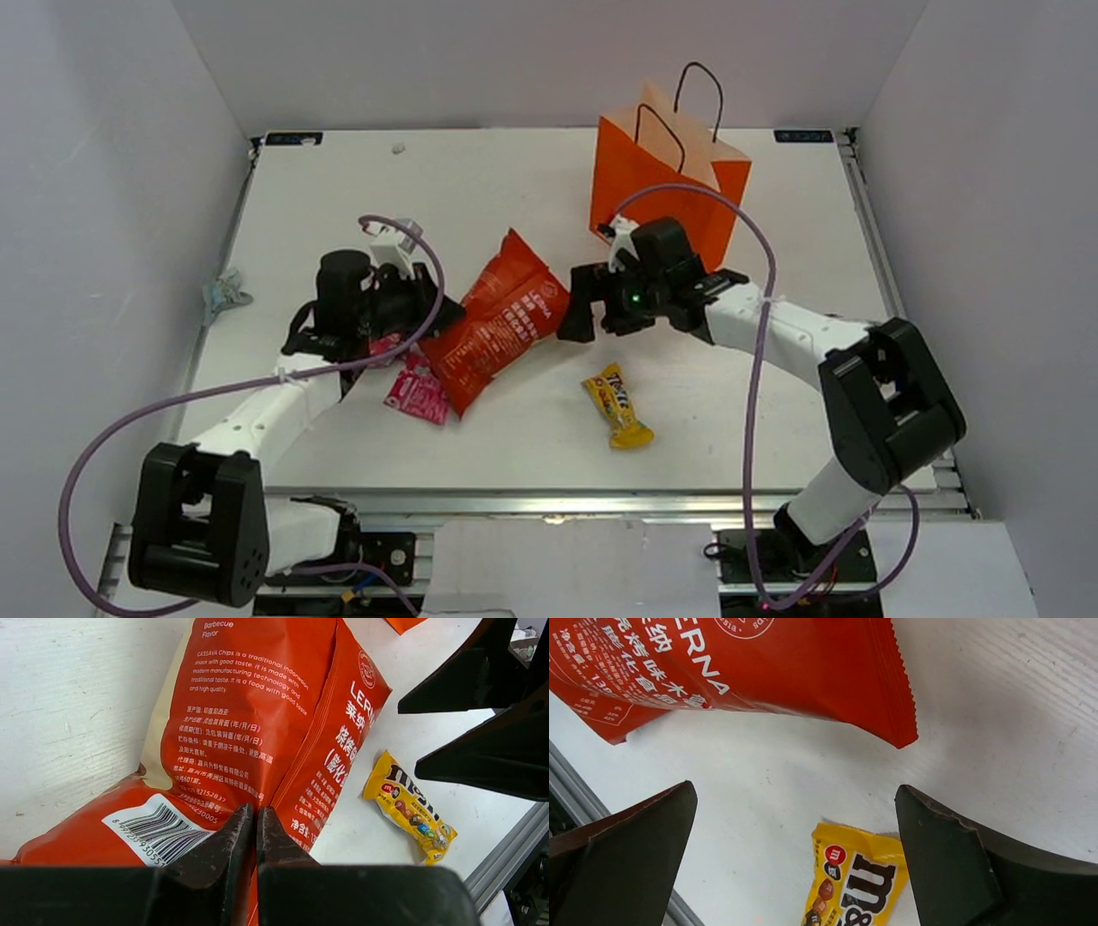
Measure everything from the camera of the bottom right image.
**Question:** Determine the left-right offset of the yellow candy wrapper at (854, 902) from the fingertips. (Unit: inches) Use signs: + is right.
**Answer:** 1.3

